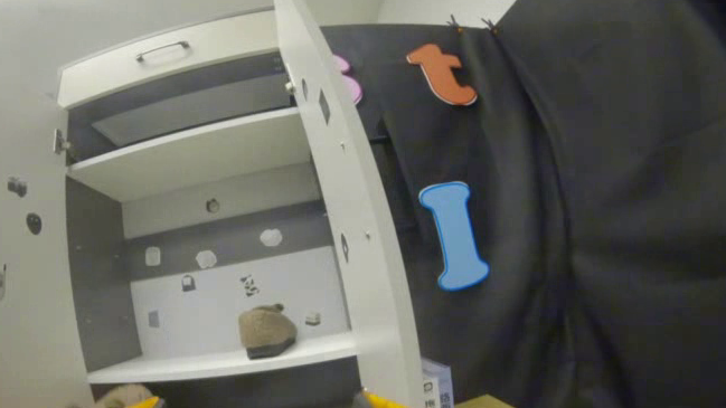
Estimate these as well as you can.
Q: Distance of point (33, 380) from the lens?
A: 0.263 m, roughly.
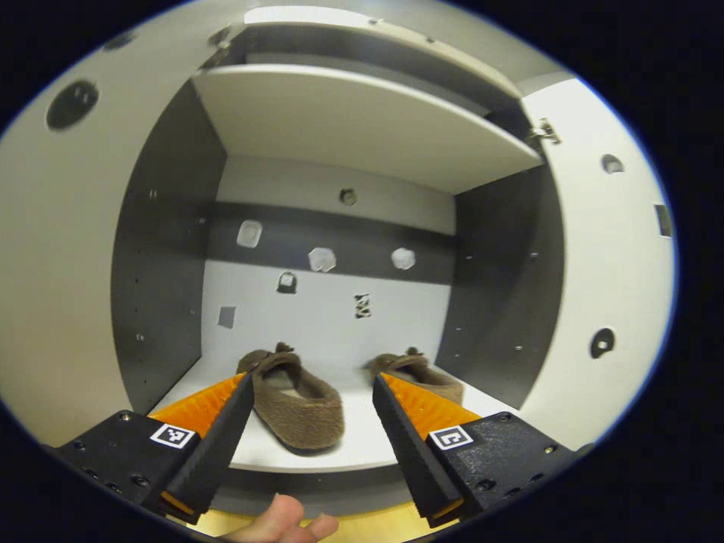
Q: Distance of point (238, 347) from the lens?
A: 0.366 m, roughly.
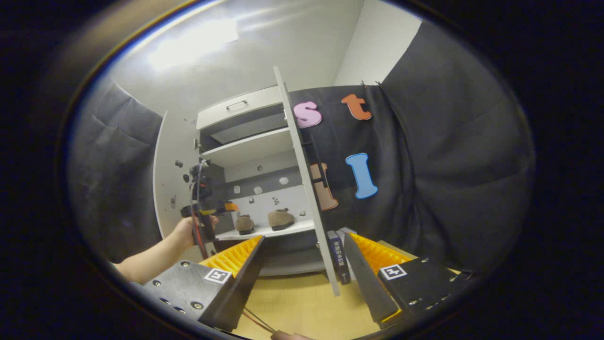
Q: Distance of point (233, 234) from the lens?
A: 0.586 m, roughly.
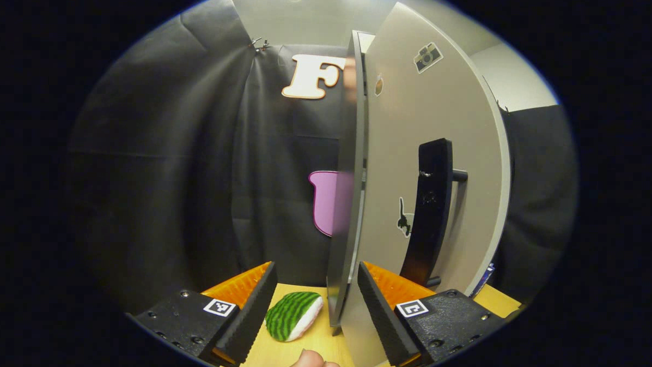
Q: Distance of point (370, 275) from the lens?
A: 0.114 m, roughly.
